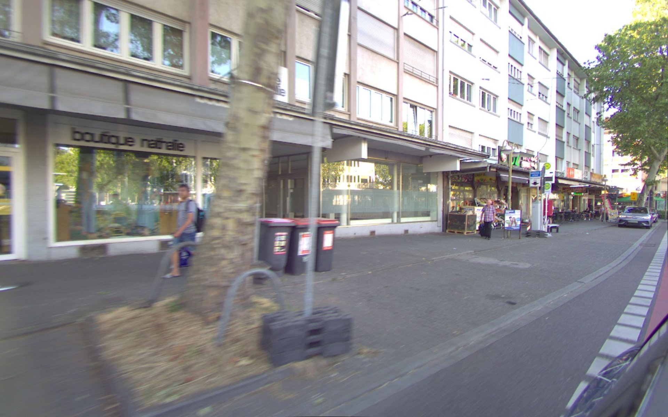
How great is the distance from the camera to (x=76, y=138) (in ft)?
24.2

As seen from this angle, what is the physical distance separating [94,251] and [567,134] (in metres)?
37.3

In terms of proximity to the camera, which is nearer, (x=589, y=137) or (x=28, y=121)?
(x=28, y=121)

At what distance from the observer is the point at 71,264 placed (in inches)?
263

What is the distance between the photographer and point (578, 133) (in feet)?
119

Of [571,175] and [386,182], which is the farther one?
[571,175]

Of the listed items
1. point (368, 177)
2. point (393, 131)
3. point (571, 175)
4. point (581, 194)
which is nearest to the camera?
point (393, 131)

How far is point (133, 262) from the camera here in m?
7.07

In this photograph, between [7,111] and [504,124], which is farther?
[504,124]

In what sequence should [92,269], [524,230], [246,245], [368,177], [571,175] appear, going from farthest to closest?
[571,175]
[368,177]
[524,230]
[92,269]
[246,245]

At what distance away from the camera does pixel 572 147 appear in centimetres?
3457

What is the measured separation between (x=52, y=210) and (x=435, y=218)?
581 inches

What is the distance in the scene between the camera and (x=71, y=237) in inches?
290

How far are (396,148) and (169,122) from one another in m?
9.82

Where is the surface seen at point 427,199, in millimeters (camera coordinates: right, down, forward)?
(4675, -219, 16562)

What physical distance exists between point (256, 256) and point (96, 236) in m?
4.81

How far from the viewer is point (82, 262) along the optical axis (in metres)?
6.96

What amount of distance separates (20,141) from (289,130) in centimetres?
533

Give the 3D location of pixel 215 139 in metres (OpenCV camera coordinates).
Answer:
(-3.13, -1.73, 9.51)

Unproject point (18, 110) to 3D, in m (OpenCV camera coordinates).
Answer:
(-6.09, -1.78, 6.77)

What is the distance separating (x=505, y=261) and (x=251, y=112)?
26.3 feet

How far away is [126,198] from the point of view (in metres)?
9.02

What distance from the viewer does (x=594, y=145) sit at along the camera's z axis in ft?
137
